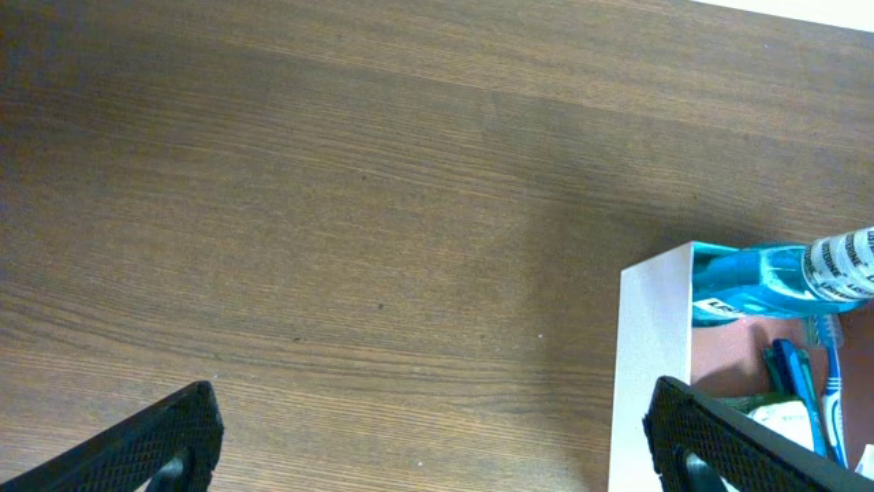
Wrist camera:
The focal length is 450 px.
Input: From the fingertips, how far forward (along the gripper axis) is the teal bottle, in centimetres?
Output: Roughly 13.0 centimeters.
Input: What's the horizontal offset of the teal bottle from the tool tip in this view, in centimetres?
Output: Just about 17.7 centimeters to the right.
